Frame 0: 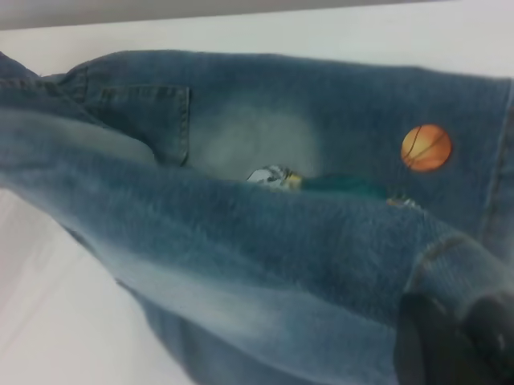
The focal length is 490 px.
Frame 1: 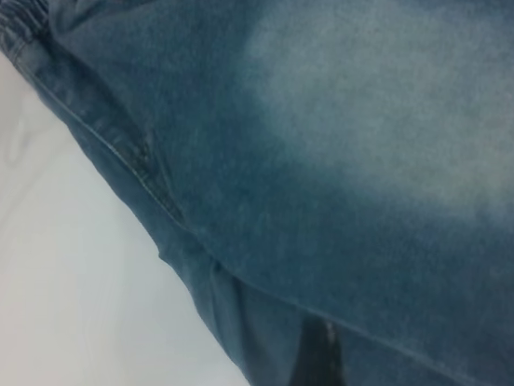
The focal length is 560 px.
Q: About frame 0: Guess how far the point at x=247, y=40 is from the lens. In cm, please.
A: 43.1
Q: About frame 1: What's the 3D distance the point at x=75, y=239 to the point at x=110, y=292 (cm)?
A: 5.2
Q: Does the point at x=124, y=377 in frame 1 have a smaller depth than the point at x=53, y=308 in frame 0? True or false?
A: true
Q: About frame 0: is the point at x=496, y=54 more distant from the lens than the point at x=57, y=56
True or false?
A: false
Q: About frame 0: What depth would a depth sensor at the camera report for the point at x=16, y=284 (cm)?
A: 45.9
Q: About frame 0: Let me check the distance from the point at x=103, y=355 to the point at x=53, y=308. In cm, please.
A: 7.7
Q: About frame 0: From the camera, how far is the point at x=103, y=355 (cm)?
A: 37.9
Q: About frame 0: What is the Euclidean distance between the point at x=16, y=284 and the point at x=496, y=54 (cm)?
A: 43.6
